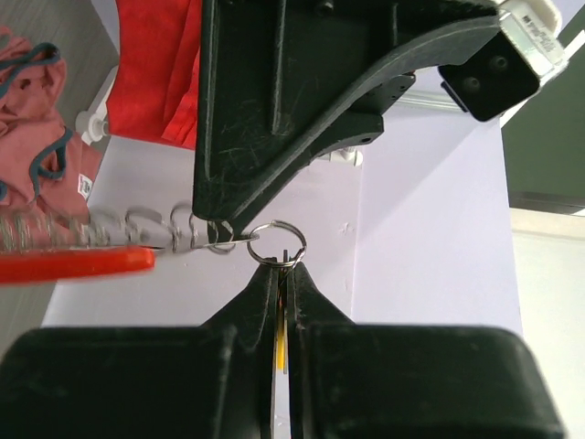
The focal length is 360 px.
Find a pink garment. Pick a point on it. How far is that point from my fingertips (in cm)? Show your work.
Where the fingertips would meet: pixel (282, 266), depth ≈ 14.9 cm
Pink garment: pixel (49, 168), depth ≈ 58.1 cm
Forward = object depth - fingertip depth = 58.1 - 14.9 = 43.2 cm
Right of the fingertips ≈ -38.7 cm
Down from the fingertips ≈ -10.7 cm
Straight-line distance = √(forward² + right² + down²) = √(43.2² + (-38.7)² + (-10.7)²) = 59.0 cm
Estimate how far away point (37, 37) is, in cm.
56.8
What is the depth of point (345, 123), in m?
0.202
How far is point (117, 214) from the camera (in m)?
0.774
